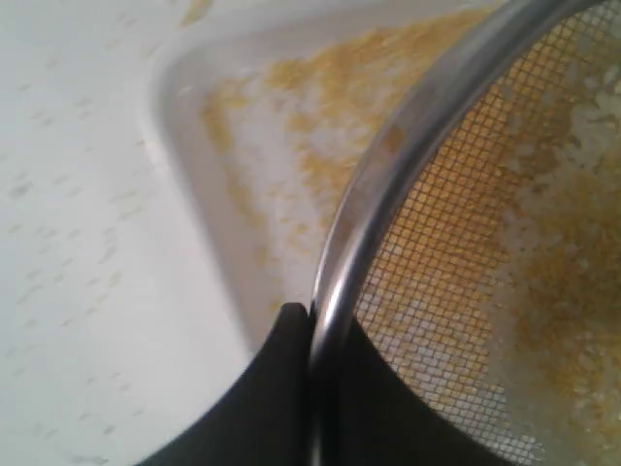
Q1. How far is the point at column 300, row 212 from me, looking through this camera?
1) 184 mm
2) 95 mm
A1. 1) 184 mm

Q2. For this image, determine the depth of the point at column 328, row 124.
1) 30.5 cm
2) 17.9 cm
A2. 2) 17.9 cm

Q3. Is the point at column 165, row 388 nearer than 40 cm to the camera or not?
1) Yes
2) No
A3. 1) Yes

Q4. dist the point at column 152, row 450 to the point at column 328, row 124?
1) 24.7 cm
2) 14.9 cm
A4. 2) 14.9 cm

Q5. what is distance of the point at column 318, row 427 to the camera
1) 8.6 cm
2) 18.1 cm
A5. 1) 8.6 cm

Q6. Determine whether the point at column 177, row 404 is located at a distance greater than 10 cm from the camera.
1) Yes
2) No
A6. 1) Yes

